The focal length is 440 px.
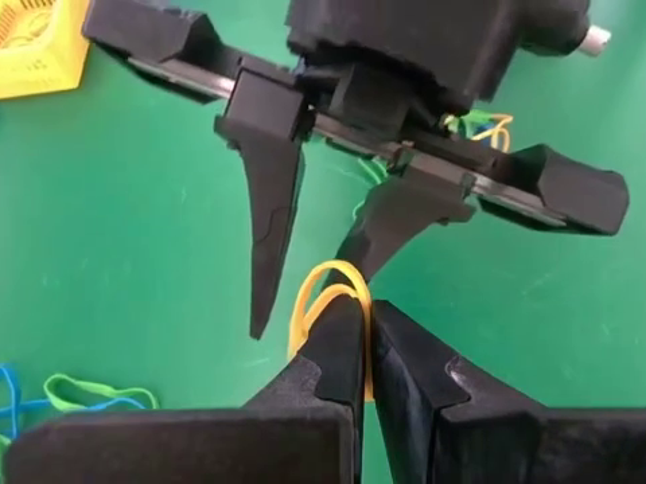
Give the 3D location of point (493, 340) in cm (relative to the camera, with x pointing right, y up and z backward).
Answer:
(10.5, -6.1, -26.6)

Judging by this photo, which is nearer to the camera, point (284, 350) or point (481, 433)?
point (481, 433)

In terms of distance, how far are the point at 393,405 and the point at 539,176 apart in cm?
9.9

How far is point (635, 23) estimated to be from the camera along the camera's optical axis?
0.369m

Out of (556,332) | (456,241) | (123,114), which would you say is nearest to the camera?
(556,332)

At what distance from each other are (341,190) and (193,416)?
29.8cm

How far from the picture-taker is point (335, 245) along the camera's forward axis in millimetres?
308

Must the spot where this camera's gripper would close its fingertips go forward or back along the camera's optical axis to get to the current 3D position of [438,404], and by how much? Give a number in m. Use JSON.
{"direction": "back", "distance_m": 0.050}

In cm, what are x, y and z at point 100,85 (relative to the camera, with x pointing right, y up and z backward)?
(-21.0, 14.8, -41.0)

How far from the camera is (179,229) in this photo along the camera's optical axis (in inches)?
12.96

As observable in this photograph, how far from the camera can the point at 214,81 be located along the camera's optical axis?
0.148 meters

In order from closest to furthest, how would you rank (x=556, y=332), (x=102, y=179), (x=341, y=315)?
(x=341, y=315) < (x=556, y=332) < (x=102, y=179)

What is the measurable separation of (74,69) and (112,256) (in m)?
0.199

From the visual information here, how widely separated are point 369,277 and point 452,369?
0.275 ft

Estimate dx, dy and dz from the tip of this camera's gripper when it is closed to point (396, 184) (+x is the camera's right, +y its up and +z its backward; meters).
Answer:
(0.013, 0.039, -0.033)

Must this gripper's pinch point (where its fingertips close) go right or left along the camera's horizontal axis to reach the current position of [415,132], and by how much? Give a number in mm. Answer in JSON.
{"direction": "right", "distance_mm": 21}

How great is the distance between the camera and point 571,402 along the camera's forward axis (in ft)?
0.806

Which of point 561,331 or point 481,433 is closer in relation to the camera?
point 481,433

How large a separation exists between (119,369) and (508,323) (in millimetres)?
253

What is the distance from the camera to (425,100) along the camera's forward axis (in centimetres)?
13.8

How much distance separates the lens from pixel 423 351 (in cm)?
7.5

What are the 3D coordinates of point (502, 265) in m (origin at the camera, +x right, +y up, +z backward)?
(0.119, -0.016, -0.287)

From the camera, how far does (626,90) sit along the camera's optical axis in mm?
339

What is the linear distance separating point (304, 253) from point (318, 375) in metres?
0.242

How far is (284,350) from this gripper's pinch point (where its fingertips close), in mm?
180

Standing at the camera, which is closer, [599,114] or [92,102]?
[599,114]

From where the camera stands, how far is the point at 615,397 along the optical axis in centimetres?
24.4
